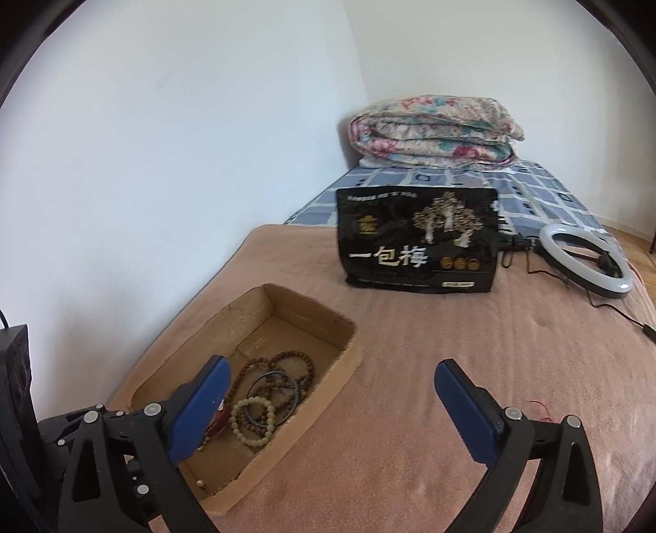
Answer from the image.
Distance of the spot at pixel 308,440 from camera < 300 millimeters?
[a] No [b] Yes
[b] Yes
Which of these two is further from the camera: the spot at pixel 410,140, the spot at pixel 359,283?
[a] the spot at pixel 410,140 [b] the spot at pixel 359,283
[a] the spot at pixel 410,140
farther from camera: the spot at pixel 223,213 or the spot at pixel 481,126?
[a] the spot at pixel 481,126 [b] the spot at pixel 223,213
[a] the spot at pixel 481,126
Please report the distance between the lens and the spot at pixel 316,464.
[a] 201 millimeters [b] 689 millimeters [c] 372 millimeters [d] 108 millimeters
[a] 201 millimeters
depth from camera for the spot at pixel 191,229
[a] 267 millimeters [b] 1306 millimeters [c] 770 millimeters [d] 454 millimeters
[d] 454 millimeters
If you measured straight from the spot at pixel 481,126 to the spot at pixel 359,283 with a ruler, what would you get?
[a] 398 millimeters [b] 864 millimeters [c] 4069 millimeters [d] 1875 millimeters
[b] 864 millimeters
